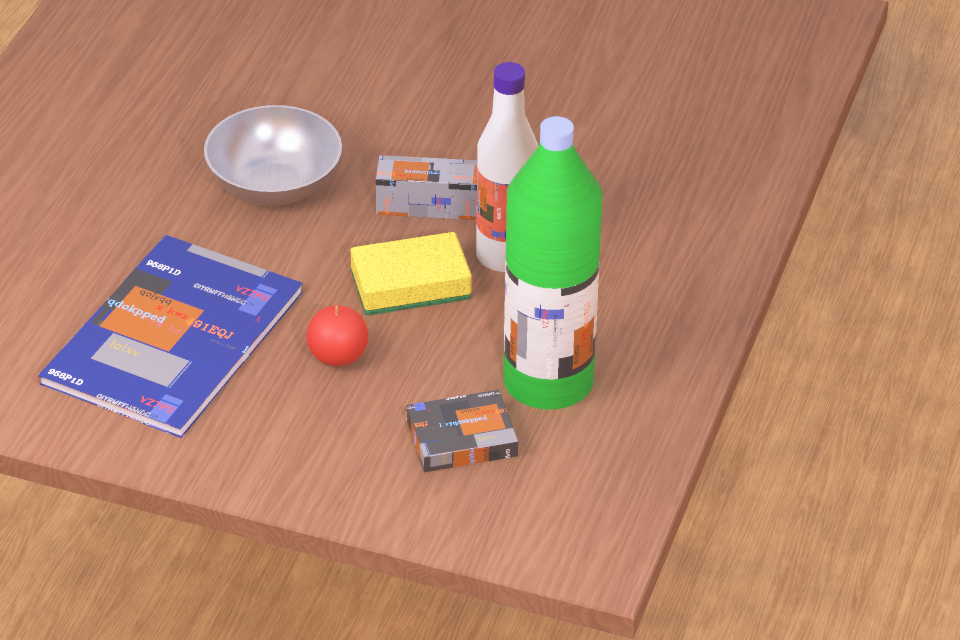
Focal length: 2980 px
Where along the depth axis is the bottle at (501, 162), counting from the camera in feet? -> 9.5 ft
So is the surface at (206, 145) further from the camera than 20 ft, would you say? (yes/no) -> No
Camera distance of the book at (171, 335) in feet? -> 9.5 ft
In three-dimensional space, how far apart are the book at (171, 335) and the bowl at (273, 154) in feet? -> 1.0 ft
